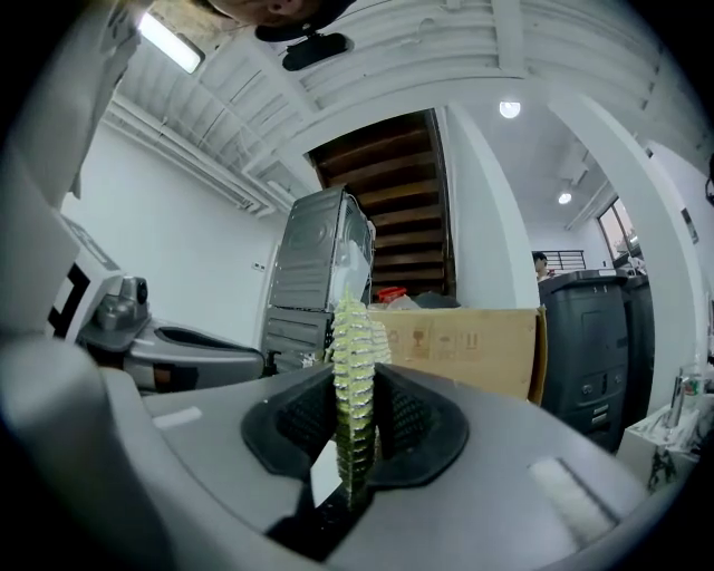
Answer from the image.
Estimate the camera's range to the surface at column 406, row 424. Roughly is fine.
I'd say 7 centimeters.
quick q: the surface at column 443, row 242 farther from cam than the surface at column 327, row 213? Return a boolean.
True
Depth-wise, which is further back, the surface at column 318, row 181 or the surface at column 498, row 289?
It's the surface at column 318, row 181.
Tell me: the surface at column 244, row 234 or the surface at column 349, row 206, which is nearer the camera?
The surface at column 349, row 206.
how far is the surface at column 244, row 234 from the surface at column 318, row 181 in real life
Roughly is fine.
Somewhere around 138 centimeters.
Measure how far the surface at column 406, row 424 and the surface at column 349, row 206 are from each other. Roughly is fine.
Somewhere around 116 centimeters.
